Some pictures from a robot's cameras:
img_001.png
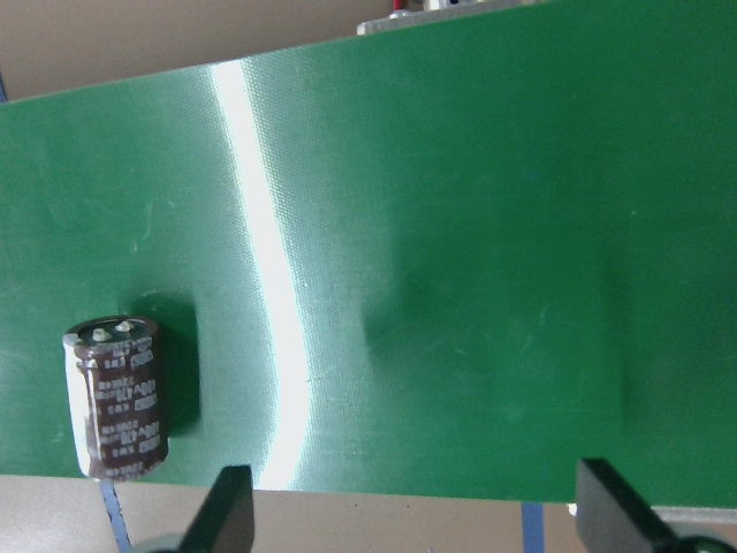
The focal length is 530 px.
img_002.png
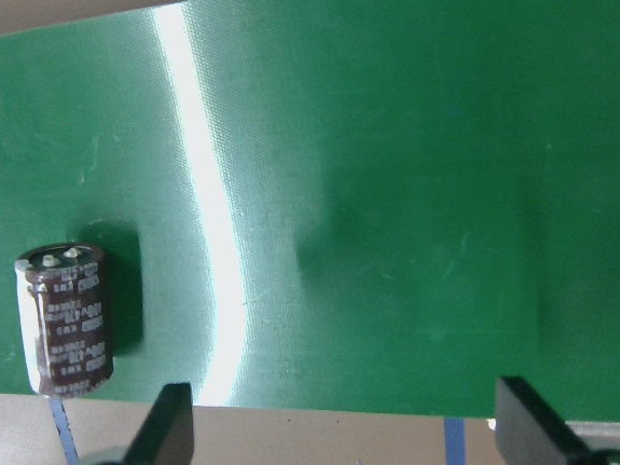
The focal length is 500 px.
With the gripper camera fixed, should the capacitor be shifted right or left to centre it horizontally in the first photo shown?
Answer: right
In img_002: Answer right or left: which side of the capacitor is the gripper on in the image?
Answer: right
